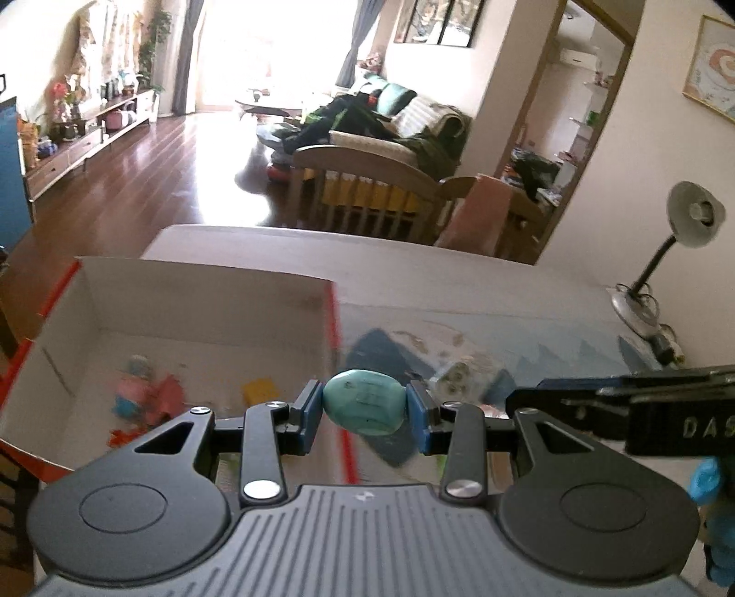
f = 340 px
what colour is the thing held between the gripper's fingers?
pale green, kind of teal
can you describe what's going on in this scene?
a gripper is holding a smooth, rounded object above a table in a home. there's an open container with a few small things in it on the left, and wooden chairs on the far side of the table. behind that is a living room with a shiny floor, a cluttered sofa and a bright window.
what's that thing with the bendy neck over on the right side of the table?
a desk lamp
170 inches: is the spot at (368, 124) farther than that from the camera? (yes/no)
No.
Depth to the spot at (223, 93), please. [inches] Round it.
147 inches.
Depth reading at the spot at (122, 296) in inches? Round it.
12 inches.
